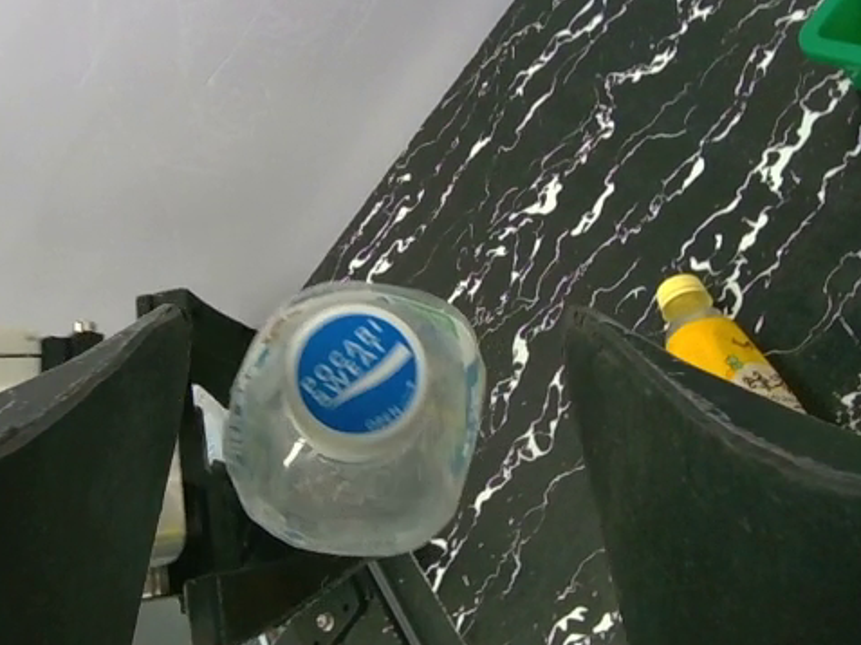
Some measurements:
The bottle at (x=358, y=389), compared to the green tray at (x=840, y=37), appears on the left side in the image.
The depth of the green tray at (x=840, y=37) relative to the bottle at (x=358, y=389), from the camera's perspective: farther.
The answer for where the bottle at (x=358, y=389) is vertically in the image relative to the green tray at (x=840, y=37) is down.
